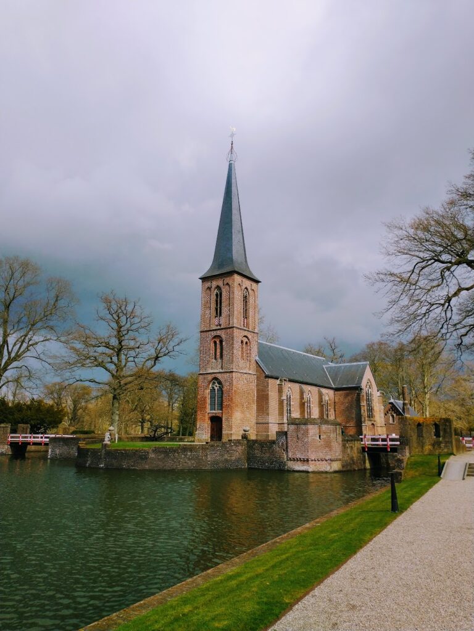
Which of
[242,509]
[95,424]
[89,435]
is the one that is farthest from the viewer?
[95,424]

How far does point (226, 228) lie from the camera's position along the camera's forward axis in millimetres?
39406

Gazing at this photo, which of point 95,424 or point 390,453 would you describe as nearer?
point 390,453

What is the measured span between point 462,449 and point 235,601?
2877cm

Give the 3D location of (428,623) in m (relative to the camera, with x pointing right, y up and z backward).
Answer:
(2.08, -3.36, -4.94)

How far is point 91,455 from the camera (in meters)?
29.1

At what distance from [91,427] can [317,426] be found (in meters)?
45.2

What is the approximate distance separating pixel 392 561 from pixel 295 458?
22887 mm

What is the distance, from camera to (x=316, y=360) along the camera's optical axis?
4769cm

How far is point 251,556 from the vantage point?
29.2ft

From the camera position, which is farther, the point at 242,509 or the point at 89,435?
the point at 89,435

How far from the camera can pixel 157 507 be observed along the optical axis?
15898mm

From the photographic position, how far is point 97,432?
5403 centimetres

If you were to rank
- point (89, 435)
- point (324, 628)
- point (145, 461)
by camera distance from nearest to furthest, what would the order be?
1. point (324, 628)
2. point (145, 461)
3. point (89, 435)

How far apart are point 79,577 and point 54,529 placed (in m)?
4.23

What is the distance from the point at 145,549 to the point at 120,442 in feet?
81.1

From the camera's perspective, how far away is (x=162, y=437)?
42500 mm

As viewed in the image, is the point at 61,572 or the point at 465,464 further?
the point at 465,464

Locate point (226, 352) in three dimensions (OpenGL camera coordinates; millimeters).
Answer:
(-814, -2937, -36281)

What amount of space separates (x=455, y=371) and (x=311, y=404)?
1237cm

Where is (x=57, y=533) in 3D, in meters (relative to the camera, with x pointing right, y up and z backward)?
(-4.80, -5.85, -12.16)

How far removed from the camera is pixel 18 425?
3862cm

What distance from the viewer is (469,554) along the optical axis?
24.7 feet
